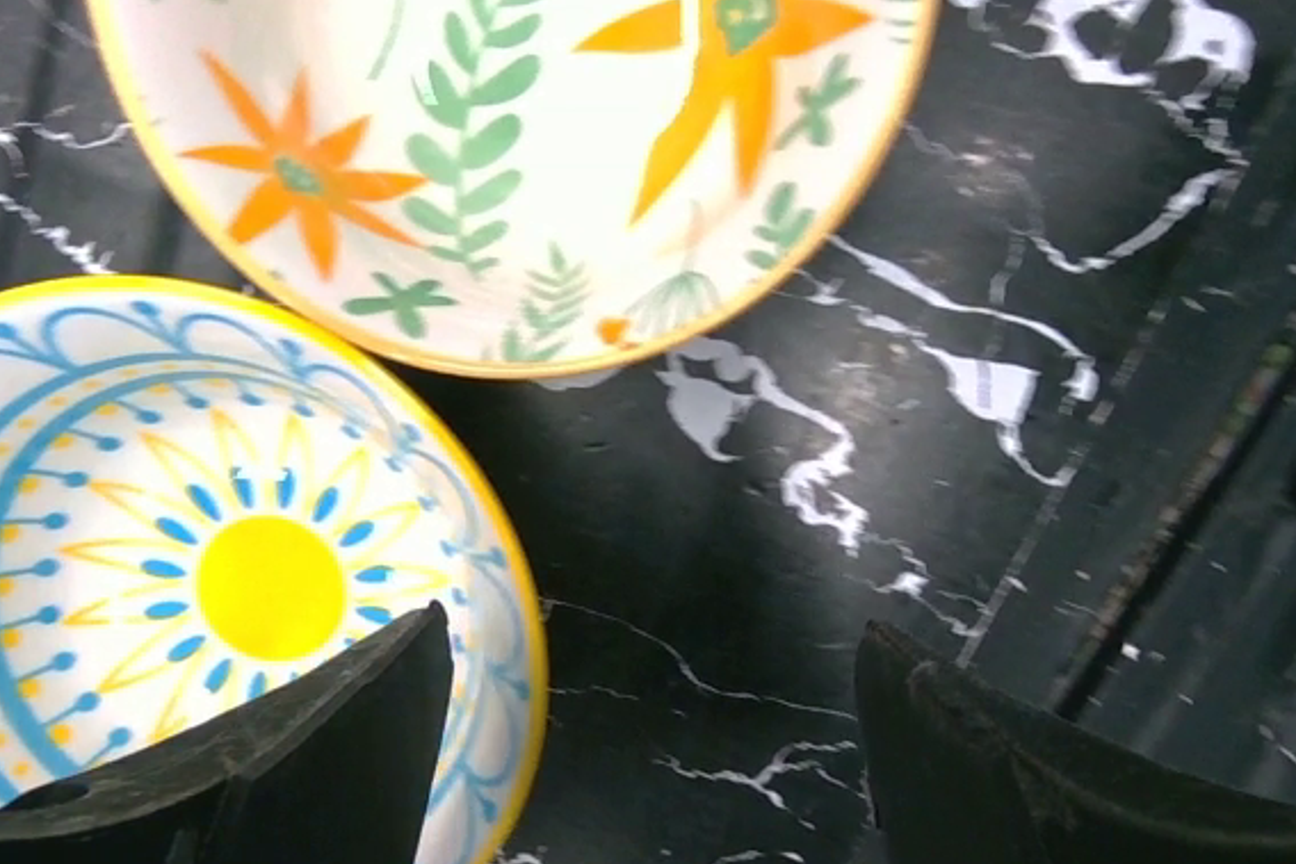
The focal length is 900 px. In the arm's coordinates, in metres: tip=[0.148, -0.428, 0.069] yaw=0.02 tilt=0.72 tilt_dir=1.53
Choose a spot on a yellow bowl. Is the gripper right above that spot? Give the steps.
Yellow bowl: pixel (489, 172)
Where the gripper would land: (640, 573)
Offset right in the image ≈ -0.029 m
Offset up in the image ≈ 0.082 m
Image right, in the arm's axes = (cos(yaw), sin(yaw)) = (cos(0.02), sin(0.02)) = (1.000, 0.020)
Image up, in the arm's axes = (-sin(yaw), cos(yaw)) = (-0.020, 1.000)
Move = offset right * image right + offset up * image up = -0.029 * (1.000, 0.020) + 0.082 * (-0.020, 1.000) = (-0.031, 0.081) m
New position = tip + move = (0.148, -0.428) + (-0.031, 0.081) = (0.117, -0.347) m
Length of the move = sqrt((-0.031)^2 + 0.081^2) = 0.087 m
Lined up (within 0.02 m)? 0.087 >= 0.02, so no
